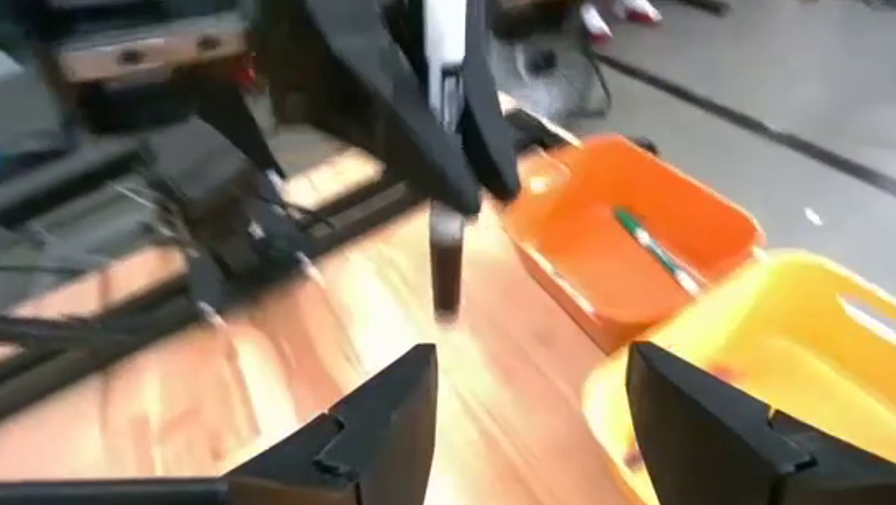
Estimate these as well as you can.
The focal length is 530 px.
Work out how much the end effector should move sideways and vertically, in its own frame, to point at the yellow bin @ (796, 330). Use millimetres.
220 millimetres right; 123 millimetres down

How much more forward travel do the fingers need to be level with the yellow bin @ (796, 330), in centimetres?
25.7 centimetres

